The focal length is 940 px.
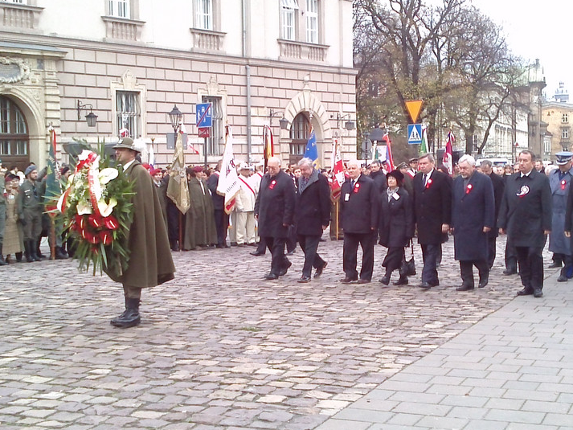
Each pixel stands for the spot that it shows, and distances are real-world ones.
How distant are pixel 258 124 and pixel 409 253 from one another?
16.4 m

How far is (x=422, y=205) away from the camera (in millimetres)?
13674

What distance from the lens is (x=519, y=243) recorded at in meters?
12.6

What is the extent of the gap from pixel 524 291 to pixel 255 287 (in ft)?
12.6

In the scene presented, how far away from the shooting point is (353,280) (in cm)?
1431

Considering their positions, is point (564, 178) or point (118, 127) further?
point (118, 127)

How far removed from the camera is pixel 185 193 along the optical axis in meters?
20.7

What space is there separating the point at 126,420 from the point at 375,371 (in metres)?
2.28

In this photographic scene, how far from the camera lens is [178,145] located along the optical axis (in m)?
20.8

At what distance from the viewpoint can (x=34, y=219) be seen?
60.1 feet

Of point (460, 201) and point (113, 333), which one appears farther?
point (460, 201)

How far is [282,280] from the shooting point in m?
14.6

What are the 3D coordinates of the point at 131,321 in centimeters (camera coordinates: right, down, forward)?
(-164, 113, 1008)

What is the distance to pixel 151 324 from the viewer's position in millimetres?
10348

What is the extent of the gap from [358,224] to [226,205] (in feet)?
24.6

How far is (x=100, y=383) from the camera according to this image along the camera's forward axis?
24.7 feet

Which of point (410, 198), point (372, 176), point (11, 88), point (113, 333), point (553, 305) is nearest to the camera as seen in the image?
point (113, 333)

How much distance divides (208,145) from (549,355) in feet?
86.5

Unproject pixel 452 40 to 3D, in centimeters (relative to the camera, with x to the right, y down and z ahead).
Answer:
(861, -903, 4845)

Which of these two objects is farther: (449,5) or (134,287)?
(449,5)

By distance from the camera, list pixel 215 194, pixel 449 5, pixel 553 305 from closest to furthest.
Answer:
pixel 553 305 < pixel 215 194 < pixel 449 5

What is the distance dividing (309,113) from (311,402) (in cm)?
3136

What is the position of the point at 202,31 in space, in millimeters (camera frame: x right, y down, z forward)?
(-2936, -6384, 32946)
